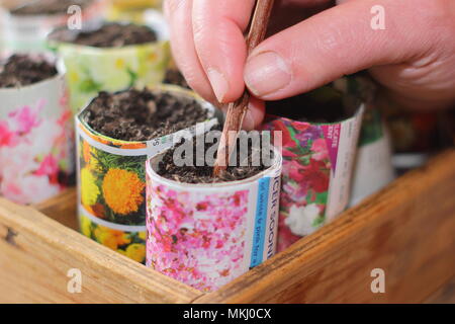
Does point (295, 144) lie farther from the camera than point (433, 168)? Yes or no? no
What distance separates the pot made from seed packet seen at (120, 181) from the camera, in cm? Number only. 36.2
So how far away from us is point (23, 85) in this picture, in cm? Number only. 39.9
